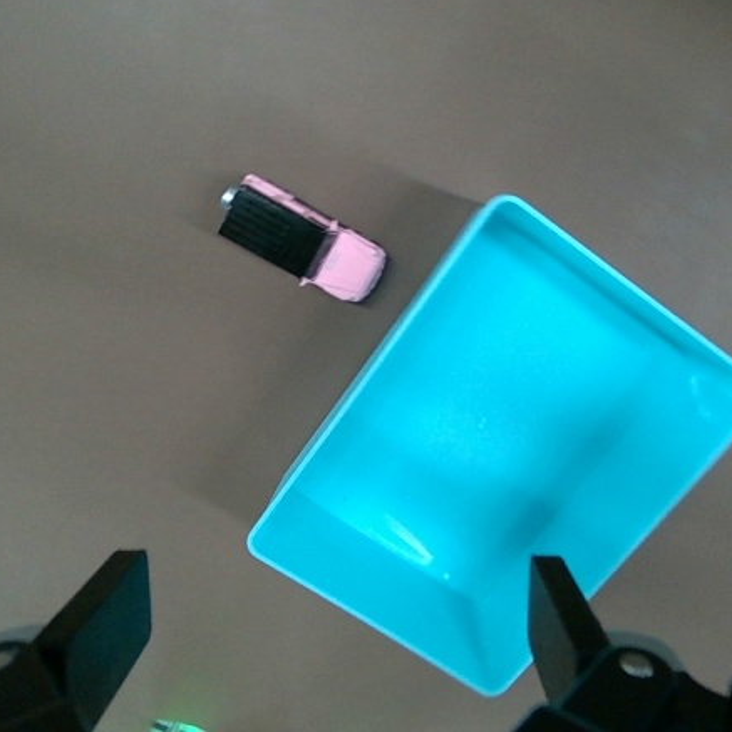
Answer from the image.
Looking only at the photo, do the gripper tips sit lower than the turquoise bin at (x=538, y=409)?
Yes
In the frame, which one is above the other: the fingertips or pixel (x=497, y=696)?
The fingertips
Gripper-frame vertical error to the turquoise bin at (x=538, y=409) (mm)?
down 49
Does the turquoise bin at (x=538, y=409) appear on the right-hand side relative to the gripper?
Yes
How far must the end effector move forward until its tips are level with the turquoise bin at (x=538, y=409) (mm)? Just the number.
378
